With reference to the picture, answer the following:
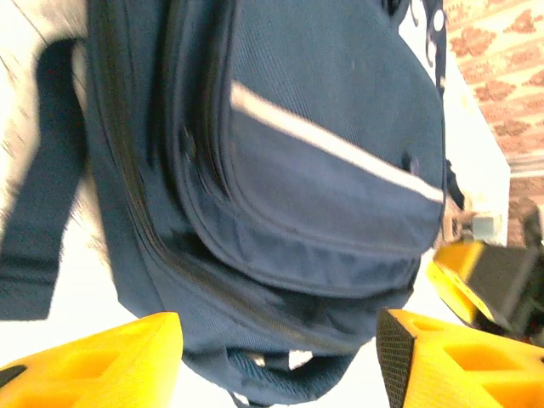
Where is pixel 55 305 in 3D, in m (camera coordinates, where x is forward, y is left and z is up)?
(0.158, 0.106, -0.049)

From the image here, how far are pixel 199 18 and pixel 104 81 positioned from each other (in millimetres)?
48

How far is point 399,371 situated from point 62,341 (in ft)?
0.52

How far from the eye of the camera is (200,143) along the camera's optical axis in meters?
0.14

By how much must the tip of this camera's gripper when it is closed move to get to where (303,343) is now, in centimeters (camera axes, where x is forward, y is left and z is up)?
(9.3, -1.5, -4.4)

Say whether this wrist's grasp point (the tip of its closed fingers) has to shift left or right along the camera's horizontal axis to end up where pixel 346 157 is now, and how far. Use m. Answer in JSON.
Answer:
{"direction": "right", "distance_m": 0.043}

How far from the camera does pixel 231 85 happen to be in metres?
0.14

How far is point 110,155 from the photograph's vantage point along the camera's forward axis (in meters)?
0.14

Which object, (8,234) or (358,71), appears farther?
(358,71)

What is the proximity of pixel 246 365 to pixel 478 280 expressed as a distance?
18.4cm

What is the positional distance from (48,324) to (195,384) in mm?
95

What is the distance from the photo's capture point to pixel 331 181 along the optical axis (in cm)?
19.8

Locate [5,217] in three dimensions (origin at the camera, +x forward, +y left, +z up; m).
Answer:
(0.144, 0.118, -0.006)

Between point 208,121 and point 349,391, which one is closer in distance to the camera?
point 208,121

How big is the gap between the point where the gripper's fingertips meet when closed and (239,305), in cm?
7.5

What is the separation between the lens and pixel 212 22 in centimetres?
14.2

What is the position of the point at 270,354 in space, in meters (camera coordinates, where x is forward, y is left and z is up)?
(0.194, 0.002, -0.088)

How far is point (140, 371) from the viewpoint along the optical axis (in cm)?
6.7

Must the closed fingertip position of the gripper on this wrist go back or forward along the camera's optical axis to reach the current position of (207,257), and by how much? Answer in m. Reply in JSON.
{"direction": "forward", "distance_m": 0.067}

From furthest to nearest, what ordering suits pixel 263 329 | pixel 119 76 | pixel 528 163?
pixel 528 163, pixel 263 329, pixel 119 76

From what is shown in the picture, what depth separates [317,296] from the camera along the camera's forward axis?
0.21 m

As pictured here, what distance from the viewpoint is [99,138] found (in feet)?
0.47

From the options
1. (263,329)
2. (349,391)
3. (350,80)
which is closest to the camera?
(263,329)

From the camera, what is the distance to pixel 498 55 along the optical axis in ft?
1.87

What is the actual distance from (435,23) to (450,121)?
0.26 m

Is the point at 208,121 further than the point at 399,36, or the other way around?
the point at 399,36

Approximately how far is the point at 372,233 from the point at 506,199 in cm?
72.3
